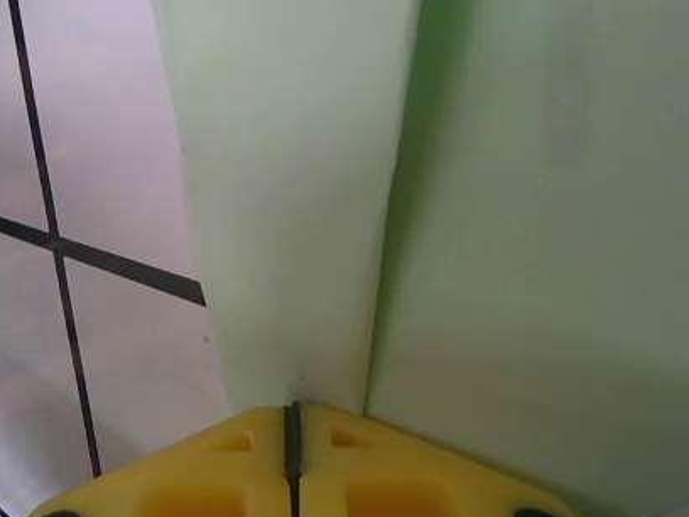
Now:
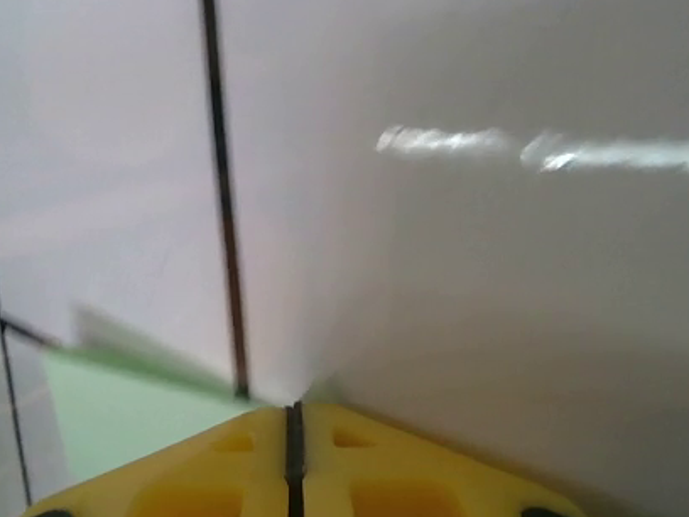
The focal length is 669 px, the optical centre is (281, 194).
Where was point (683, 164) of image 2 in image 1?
out of view
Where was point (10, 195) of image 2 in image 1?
out of view
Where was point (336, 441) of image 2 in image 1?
on the gripper
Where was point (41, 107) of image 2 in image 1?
out of view
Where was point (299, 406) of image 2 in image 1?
on the gripper
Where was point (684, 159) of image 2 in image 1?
out of view
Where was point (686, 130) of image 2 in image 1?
out of view
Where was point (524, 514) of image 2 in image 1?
on the gripper
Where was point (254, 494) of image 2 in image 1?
on the gripper
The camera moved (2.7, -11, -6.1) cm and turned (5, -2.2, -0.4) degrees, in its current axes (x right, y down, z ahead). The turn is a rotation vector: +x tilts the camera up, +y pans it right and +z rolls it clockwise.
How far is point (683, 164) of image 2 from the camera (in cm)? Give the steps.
Match in image 1: out of view, so can't triangulate
Depth by eye ≈ 5.7 cm
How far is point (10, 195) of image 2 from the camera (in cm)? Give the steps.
Match in image 1: out of view, so can't triangulate
Depth by eye ≈ 15.8 cm
